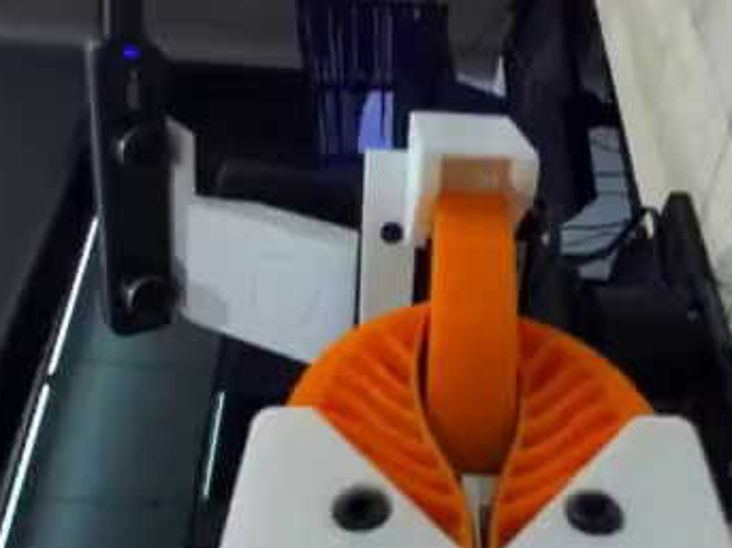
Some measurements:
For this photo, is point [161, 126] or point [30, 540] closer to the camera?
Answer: Point [161, 126], by the look of it.
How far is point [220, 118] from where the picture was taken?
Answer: Point [220, 118] sits about 3.26 meters away.
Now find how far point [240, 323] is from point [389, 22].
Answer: 1.65 meters
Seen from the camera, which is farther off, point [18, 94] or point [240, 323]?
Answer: Point [18, 94], I'd say.
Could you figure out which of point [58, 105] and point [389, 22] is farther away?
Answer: I'd go with point [58, 105].
